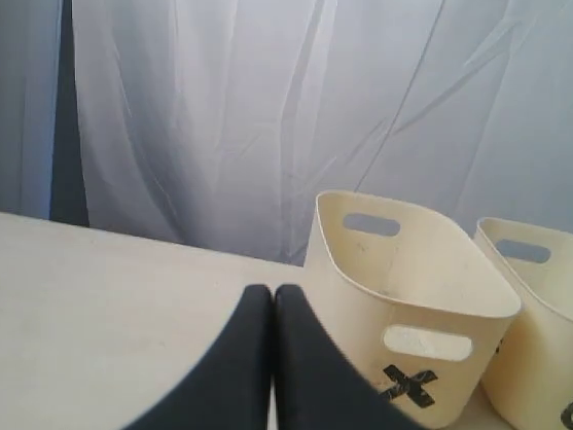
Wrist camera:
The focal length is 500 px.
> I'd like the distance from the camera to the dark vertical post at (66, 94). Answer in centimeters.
91.9
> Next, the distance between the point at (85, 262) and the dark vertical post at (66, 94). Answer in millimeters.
428
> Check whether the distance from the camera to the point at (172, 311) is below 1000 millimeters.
yep
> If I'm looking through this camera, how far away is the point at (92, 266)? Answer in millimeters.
635
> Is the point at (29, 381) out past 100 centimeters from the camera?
nope
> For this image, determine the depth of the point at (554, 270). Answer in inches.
28.3
